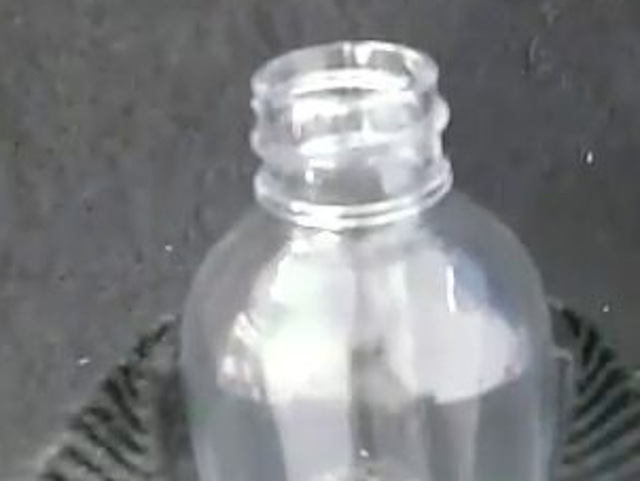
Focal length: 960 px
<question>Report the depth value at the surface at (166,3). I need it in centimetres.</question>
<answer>Around 15.2 cm.</answer>
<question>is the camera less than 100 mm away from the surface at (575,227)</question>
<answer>No.</answer>
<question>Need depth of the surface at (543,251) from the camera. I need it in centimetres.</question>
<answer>The camera is 15.2 cm from the surface at (543,251).</answer>
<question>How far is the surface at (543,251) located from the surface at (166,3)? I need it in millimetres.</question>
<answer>approx 71 mm</answer>
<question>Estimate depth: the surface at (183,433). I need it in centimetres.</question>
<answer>Roughly 11.2 cm.</answer>
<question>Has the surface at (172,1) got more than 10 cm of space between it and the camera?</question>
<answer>Yes.</answer>
